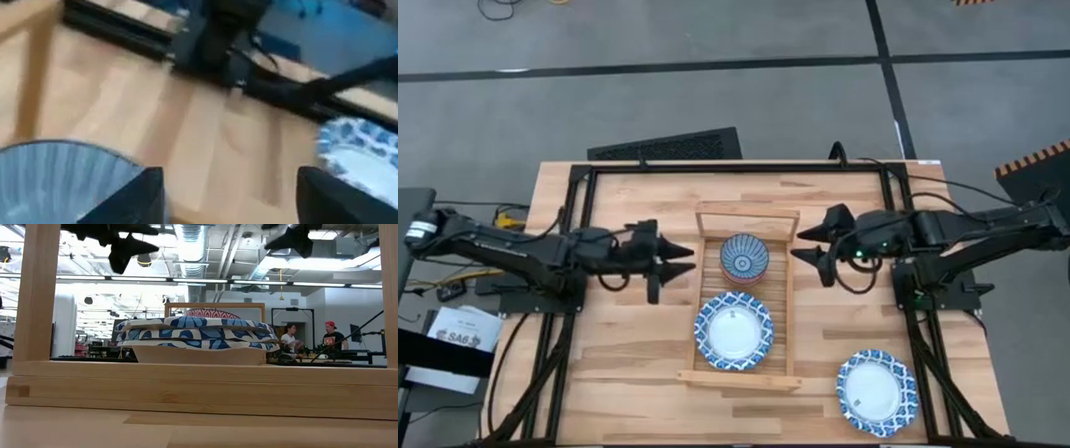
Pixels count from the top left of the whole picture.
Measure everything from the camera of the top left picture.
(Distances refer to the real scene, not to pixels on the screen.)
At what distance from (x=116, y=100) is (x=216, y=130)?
0.426 feet

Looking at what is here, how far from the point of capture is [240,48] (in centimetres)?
66.2

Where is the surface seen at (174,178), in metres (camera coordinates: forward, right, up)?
(0.476, -0.026, -0.070)

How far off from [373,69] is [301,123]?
0.125 m

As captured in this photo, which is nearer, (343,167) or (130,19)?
(343,167)

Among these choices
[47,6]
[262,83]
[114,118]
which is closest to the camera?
[47,6]

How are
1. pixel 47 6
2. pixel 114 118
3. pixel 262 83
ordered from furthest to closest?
pixel 262 83
pixel 114 118
pixel 47 6

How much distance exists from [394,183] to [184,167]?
29.0 cm

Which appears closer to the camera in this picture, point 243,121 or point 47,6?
point 47,6

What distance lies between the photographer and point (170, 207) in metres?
0.426

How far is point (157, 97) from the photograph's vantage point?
0.595 metres

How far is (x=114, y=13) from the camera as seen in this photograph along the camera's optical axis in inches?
28.81

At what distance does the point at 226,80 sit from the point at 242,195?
219mm

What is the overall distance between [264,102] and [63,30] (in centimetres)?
31.3

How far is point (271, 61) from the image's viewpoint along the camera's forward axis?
0.744m

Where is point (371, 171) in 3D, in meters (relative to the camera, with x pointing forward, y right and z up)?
(0.597, 0.226, -0.078)

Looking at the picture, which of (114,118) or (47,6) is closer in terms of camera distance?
(47,6)

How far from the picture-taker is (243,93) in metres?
0.674

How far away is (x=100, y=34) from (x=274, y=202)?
1.178 ft

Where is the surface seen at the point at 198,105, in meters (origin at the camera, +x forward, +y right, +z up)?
(0.612, -0.002, 0.009)

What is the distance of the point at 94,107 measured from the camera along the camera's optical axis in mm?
533

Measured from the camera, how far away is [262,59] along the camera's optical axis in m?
0.728

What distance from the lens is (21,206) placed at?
11.12 inches
